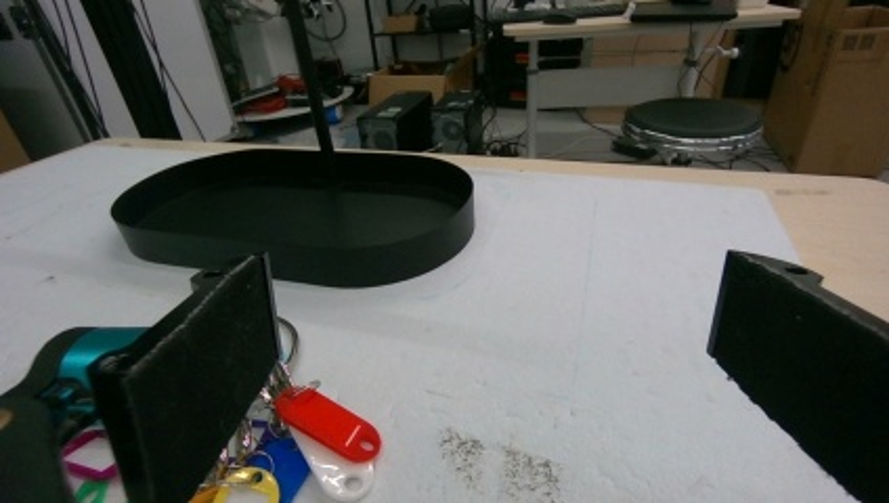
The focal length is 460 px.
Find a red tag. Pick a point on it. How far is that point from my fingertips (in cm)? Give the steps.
Where the fingertips would meet: at (480, 277), depth ≈ 11.2 cm
Red tag: at (309, 413), depth ≈ 18.9 cm
Ahead = object depth - fingertip depth = 18.9 - 11.2 = 7.7 cm
Right of the fingertips ≈ -6.5 cm
Down from the fingertips ≈ 6.1 cm
Distance = √(ahead² + right² + down²) = √(7.7² + (-6.5)² + 6.1²) = 11.8 cm
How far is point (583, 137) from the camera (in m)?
2.422
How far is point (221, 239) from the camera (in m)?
0.300
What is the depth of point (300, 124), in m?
2.902
